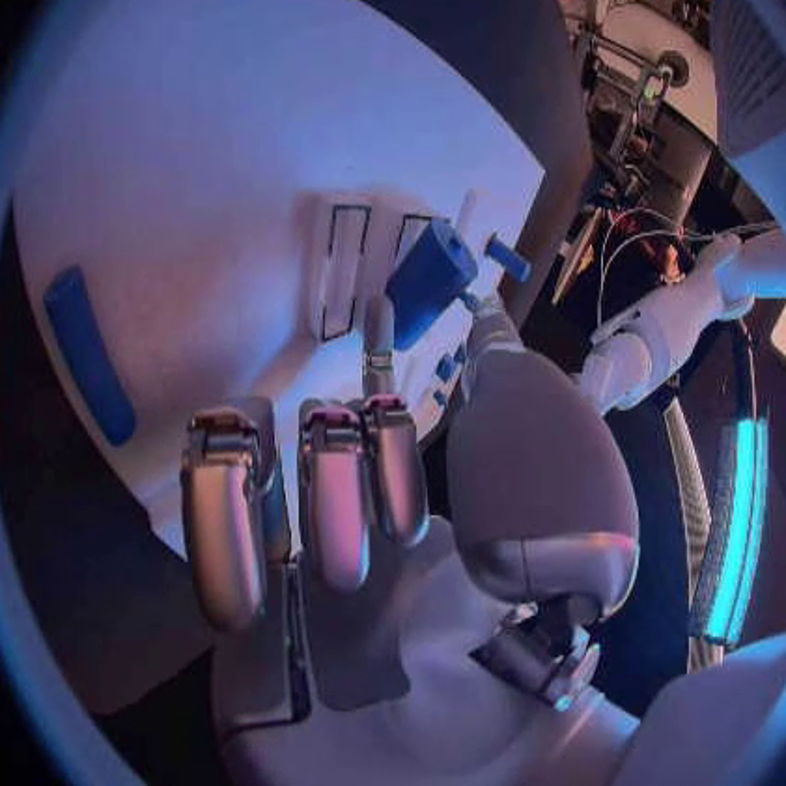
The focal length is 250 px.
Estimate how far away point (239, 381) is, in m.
0.10
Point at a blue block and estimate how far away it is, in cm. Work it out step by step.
Location: (430, 284)
Edges: (398, 266), (449, 306)
Apparent span = √((449 − 398)² + (306 − 266)²) = 65 px
Physical span ≈ 3.0 cm
Depth = focal length × physical span ÷ apparent span = 250 × 3.0 ÷ 65 = 11.5 cm
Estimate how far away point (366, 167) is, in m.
0.10
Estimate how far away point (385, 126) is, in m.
0.09
